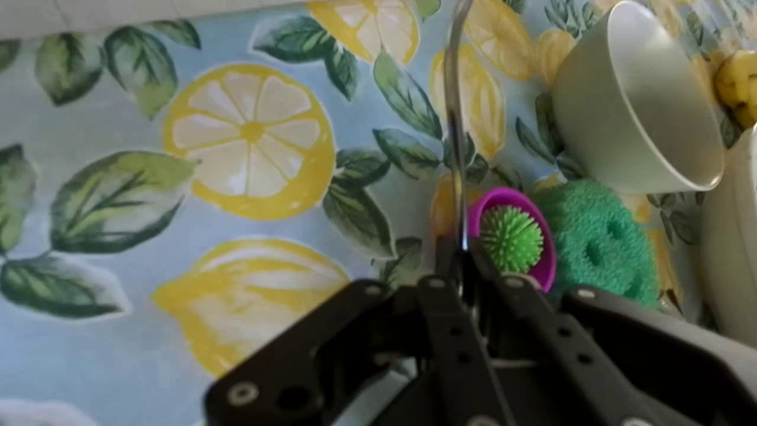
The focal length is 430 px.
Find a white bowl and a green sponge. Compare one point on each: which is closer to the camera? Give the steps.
White bowl: at (631, 129), depth ≈ 27.4 cm
Green sponge: at (605, 261), depth ≈ 24.7 cm
Comparison: 24.7 < 27.4
Closer: green sponge
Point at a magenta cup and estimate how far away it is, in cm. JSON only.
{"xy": [503, 196], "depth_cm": 22.6}
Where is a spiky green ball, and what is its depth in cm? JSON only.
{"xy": [511, 232], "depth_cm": 22.2}
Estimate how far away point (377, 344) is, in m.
0.12
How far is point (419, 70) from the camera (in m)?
0.27
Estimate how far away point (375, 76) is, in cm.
24.4
